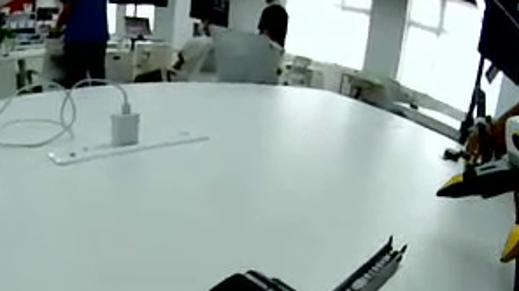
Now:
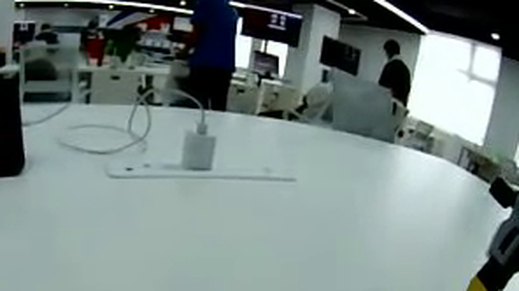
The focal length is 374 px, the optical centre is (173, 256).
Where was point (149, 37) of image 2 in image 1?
[14, 20]
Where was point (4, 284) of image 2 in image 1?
[30, 270]
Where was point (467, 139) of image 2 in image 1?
[346, 66]
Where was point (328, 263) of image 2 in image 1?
[261, 200]
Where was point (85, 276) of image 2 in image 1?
[90, 247]
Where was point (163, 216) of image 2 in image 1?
[121, 189]
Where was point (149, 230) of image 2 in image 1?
[118, 202]
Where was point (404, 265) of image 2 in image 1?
[317, 191]
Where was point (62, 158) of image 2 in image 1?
[6, 157]
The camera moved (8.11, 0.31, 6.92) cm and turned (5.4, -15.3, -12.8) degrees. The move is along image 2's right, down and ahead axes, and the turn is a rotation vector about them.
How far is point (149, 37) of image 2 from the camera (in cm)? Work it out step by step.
Same point in image 1: (14, 20)
Lens distortion: too large to triangulate
Depth: about 488.4 cm
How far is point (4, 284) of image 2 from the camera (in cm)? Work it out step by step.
Same point in image 1: (30, 270)
Lens distortion: too large to triangulate
Depth: about 25.1 cm
